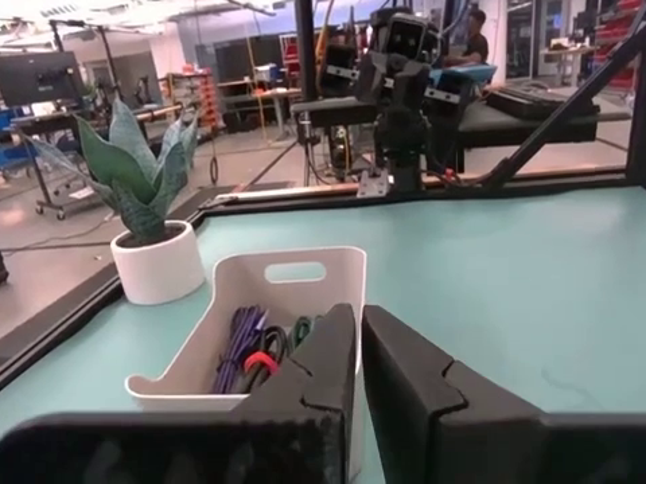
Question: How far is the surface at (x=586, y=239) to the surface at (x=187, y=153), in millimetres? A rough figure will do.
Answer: Around 545 mm

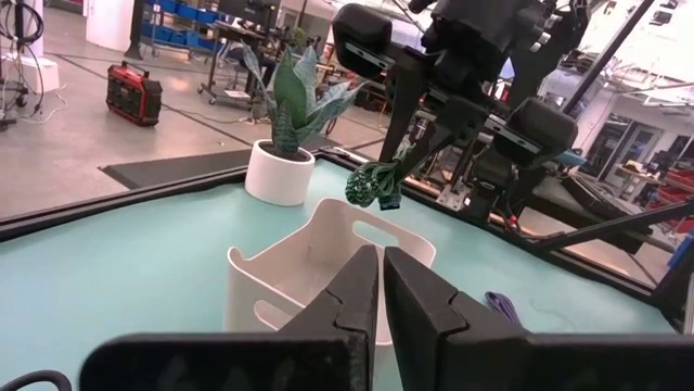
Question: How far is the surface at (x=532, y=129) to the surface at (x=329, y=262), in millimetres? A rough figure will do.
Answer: Around 292 mm

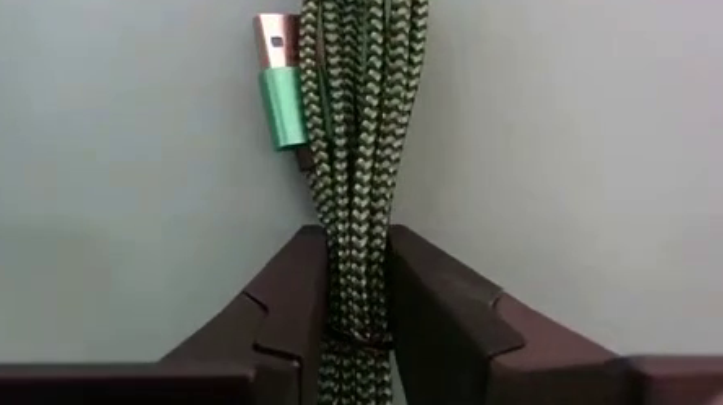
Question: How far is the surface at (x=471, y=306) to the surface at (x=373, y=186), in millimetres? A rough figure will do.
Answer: Around 34 mm

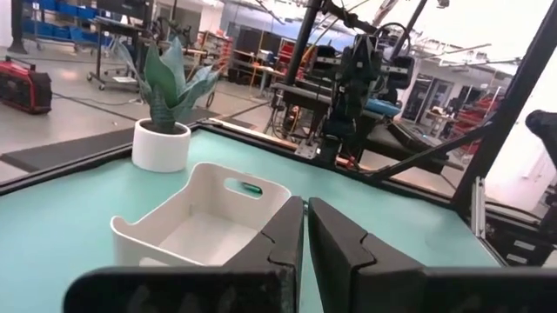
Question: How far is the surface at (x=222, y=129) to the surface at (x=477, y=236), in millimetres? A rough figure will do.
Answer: Around 739 mm

